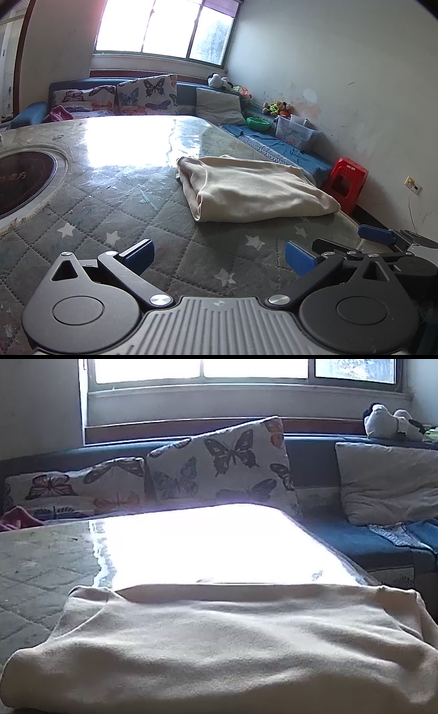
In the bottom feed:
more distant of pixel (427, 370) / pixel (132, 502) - Pixel (427, 370).
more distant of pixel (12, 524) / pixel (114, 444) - Pixel (114, 444).
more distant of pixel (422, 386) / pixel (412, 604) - Pixel (422, 386).
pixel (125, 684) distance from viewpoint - 0.3 m.
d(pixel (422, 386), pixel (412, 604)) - 3.1 m.
